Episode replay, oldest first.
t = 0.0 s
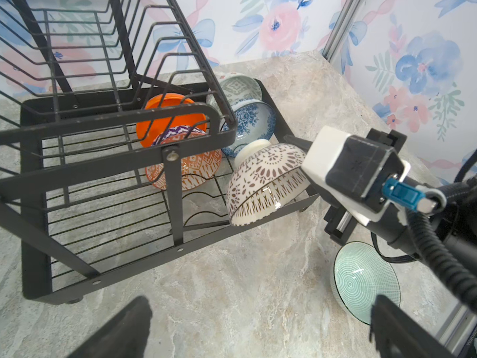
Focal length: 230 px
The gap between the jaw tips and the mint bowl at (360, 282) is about thirty-six centimetres.
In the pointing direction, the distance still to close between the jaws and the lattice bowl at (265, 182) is twelve centimetres.
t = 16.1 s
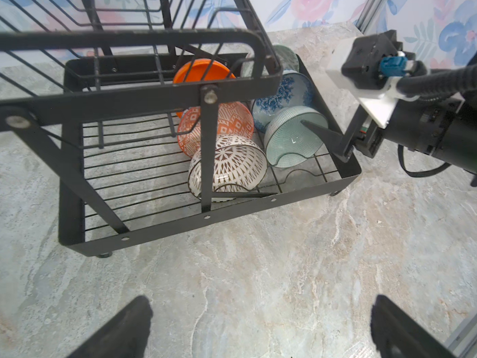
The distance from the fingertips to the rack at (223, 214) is twenty-five centimetres.
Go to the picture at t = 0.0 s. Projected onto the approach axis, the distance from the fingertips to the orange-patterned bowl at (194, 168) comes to thirty-one centimetres.
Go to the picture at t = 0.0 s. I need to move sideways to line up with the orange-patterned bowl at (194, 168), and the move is twelve centimetres left.
